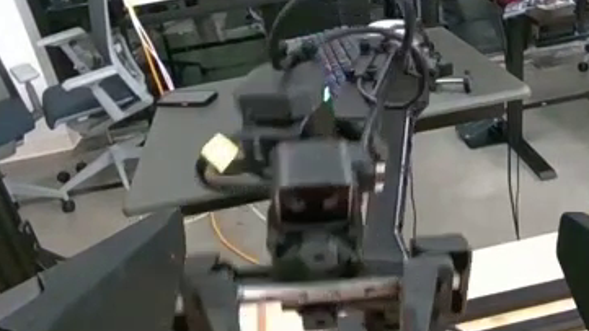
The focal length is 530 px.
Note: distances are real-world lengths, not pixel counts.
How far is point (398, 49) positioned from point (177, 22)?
2.937 m

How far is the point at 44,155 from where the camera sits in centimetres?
329.3

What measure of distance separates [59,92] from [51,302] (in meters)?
2.926

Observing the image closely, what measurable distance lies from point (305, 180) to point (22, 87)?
10.479 feet

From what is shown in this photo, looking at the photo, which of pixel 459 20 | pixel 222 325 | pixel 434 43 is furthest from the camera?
pixel 459 20

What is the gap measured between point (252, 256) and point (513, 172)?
127.1 cm

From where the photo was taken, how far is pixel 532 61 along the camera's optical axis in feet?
11.571

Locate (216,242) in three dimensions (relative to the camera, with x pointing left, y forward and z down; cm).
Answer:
(33.9, 238.1, 33.5)

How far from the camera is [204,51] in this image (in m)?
3.359

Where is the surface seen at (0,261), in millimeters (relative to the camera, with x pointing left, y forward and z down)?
(275, 520, 90)

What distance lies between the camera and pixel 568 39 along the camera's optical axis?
11.685 feet

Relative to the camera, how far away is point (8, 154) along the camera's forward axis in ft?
9.444

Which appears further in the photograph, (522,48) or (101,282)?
(522,48)

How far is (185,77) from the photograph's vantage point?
3.363 m

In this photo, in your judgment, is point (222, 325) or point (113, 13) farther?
point (113, 13)

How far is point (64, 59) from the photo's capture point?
127.47 inches

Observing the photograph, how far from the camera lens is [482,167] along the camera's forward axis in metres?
2.525

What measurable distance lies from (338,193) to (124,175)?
282.9 centimetres

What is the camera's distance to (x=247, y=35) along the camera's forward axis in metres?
3.341

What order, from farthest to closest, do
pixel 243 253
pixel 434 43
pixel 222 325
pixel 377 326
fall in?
pixel 243 253 > pixel 434 43 > pixel 377 326 > pixel 222 325

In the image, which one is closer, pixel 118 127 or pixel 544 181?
pixel 544 181

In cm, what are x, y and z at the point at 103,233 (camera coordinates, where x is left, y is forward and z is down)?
(90.5, 261.1, 32.4)

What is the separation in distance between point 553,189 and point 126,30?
2410 millimetres
